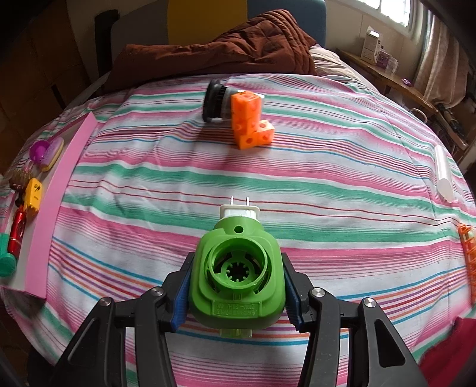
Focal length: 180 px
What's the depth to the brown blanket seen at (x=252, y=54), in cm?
about 29.0 centimeters

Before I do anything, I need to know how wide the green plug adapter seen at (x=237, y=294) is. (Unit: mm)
about 47 millimeters

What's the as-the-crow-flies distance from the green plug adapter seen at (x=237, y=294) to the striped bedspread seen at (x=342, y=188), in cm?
about 14.8 centimeters

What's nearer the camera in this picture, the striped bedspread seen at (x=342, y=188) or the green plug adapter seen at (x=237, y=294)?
the green plug adapter

